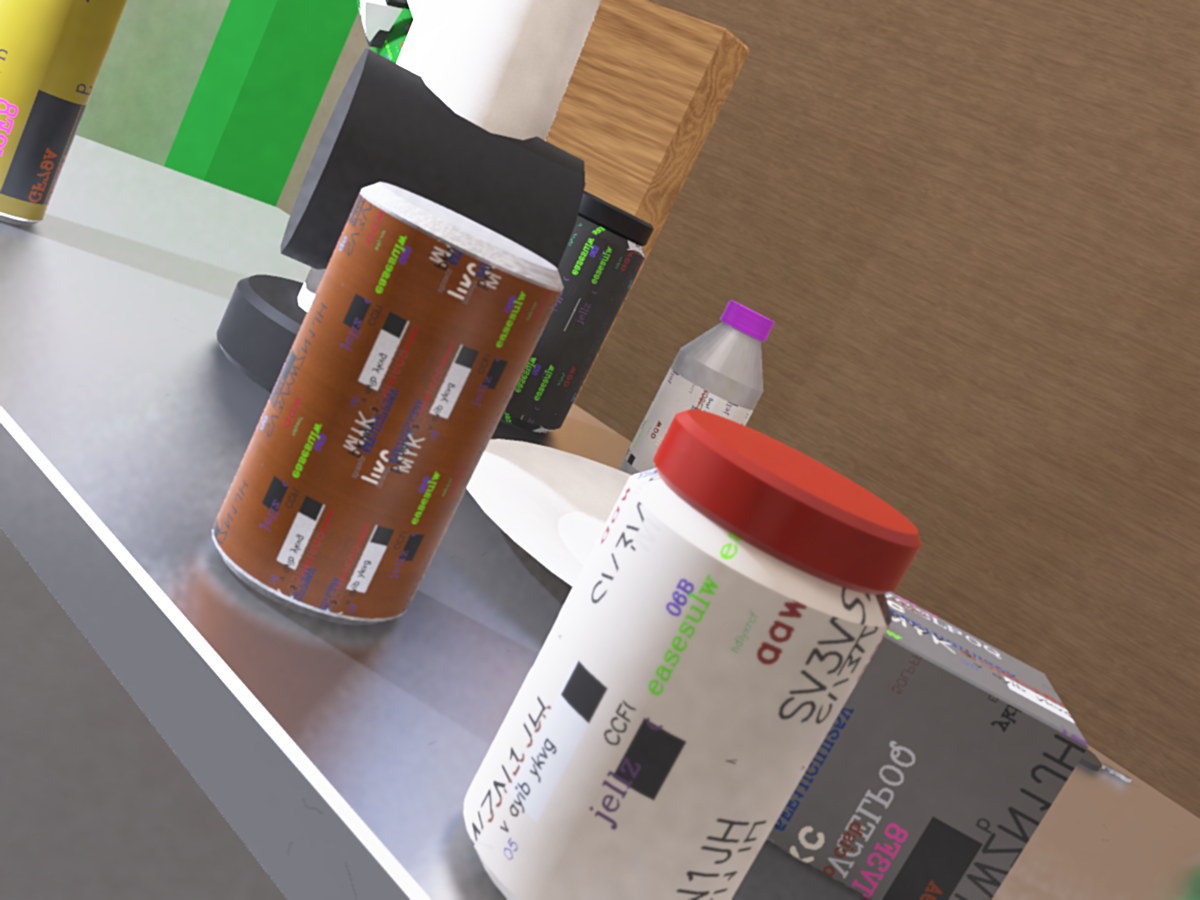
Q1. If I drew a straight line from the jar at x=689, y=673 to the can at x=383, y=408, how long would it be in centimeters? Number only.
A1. 13.1

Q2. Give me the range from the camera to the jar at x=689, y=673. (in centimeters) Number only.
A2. 23.3

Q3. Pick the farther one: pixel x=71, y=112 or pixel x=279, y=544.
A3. pixel x=71, y=112

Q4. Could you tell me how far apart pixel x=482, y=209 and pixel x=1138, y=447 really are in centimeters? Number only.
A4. 327.1

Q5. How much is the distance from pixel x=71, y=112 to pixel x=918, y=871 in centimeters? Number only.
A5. 53.5

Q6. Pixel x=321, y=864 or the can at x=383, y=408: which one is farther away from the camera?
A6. can at x=383, y=408

